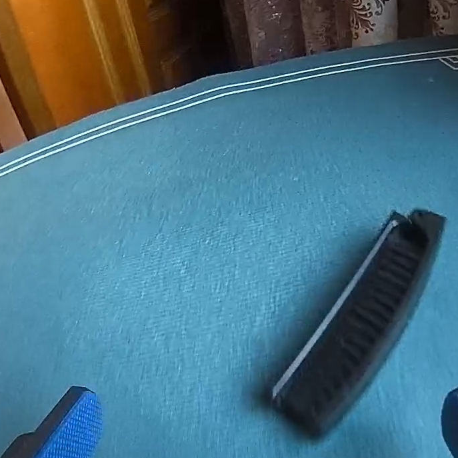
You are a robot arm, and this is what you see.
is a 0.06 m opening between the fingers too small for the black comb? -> No.
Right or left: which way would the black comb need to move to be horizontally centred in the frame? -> Left.
